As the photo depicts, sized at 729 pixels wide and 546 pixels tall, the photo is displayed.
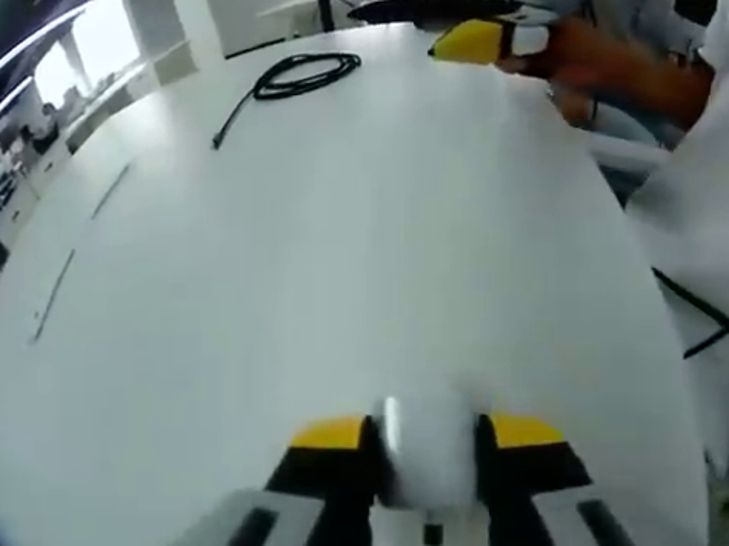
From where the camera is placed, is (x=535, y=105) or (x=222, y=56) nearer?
(x=535, y=105)

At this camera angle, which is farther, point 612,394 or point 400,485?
point 612,394

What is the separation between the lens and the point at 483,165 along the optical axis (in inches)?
8.59

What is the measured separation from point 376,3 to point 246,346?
30.6 cm

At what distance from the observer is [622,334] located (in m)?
0.13

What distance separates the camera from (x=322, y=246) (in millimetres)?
201

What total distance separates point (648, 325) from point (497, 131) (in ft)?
0.65

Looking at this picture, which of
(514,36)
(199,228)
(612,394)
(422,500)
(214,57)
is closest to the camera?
(422,500)

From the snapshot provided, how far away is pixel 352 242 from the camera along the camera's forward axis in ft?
0.65

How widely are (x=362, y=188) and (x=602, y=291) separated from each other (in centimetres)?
17.1

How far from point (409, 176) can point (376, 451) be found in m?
0.18

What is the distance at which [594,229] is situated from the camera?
167 millimetres

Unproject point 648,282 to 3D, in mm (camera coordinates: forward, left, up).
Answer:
(138, -167, -7)

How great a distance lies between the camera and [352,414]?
0.459 feet

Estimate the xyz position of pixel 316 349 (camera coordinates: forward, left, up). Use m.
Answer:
(0.162, 0.026, -0.039)

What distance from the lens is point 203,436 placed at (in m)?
0.14

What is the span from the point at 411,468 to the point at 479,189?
179 mm

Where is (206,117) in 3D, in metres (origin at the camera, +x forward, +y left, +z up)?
(0.397, 0.241, 0.221)

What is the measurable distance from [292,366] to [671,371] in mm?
202

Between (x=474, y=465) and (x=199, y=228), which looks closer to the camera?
(x=474, y=465)

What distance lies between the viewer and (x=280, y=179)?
0.833 ft

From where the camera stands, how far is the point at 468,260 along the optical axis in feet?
0.57

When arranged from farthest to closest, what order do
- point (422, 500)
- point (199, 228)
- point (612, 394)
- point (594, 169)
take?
point (199, 228), point (594, 169), point (612, 394), point (422, 500)
